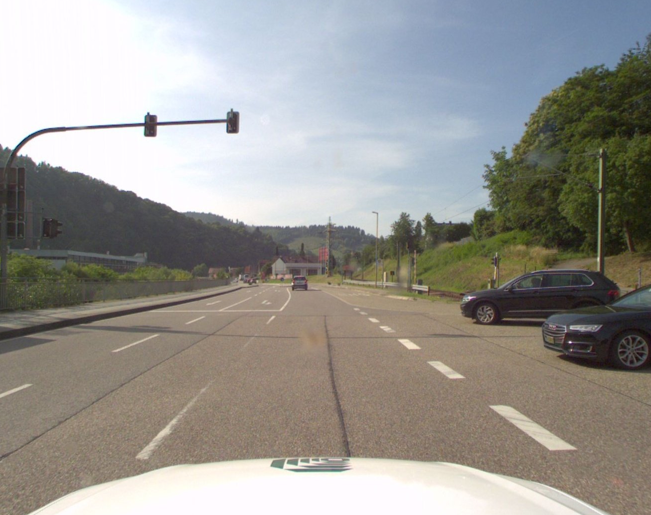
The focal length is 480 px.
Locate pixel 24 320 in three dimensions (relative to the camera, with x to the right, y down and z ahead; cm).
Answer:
(-913, 189, 1415)

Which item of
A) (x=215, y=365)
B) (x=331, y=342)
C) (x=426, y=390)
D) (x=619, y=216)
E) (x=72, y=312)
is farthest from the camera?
(x=619, y=216)

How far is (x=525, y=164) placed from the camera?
49310 millimetres

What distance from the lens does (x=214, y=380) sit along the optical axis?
23.6ft

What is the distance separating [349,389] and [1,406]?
14.2 ft

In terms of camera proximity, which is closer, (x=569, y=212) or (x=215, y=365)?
(x=215, y=365)

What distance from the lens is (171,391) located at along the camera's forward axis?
6349 millimetres

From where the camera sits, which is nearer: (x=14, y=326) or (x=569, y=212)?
(x=14, y=326)

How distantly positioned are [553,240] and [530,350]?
4516 centimetres

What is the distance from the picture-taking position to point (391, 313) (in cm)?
1963

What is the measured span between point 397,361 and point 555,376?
251 centimetres

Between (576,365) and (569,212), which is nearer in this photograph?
(576,365)

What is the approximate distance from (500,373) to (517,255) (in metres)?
43.3

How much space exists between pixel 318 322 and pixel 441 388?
971cm

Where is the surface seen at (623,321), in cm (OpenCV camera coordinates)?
(469, 100, 785)

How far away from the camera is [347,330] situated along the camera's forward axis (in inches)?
544

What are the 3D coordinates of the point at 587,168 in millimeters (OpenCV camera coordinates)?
(19719, -6536, 37810)

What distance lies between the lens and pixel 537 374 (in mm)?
7579

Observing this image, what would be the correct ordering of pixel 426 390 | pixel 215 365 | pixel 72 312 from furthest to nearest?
pixel 72 312
pixel 215 365
pixel 426 390

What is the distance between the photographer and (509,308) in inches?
576

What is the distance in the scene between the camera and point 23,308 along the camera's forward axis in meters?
17.5

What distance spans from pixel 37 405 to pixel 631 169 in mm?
38520

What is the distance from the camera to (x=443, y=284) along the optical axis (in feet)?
199
